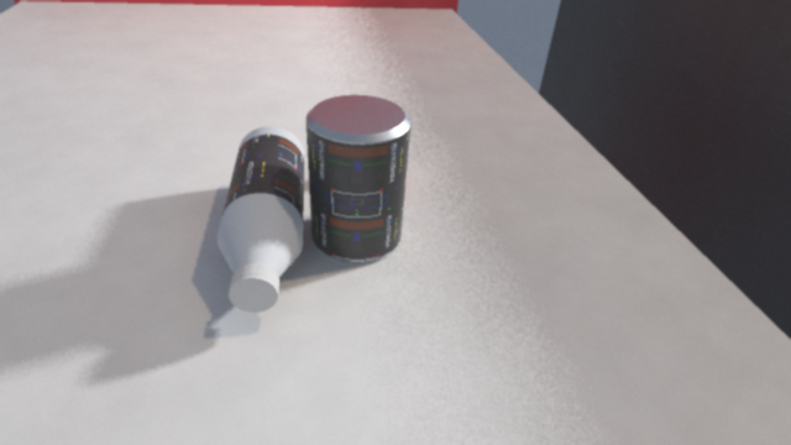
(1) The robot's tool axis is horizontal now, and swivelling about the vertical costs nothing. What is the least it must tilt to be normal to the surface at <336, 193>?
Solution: 0 degrees.
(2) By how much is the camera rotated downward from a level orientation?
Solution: 36 degrees.
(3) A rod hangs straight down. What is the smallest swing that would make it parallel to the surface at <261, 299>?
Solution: 0 degrees.
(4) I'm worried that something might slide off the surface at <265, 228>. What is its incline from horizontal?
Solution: 29 degrees.
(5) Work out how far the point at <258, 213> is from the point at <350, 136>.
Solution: 3.2 inches.
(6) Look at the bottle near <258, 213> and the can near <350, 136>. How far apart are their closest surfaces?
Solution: 0.2 inches.
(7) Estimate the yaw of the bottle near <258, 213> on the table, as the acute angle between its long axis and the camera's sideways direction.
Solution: 83 degrees.
